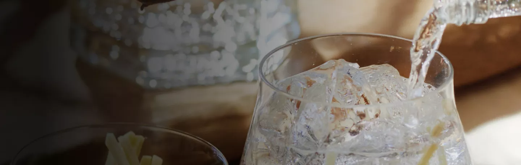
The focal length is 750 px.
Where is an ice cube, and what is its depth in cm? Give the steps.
Position in the image: (386, 83)
Edges: (367, 66), (405, 99)
Size in the image = √((405 − 367)² + (99 − 66)²) = 50 px
Actual size ≈ 2.2 cm
Distance = focal length × actual size ÷ size in the image = 750 × 2.2 ÷ 50 = 33.0 cm
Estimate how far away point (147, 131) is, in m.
0.360
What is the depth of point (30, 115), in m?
0.371
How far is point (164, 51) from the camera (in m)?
0.382
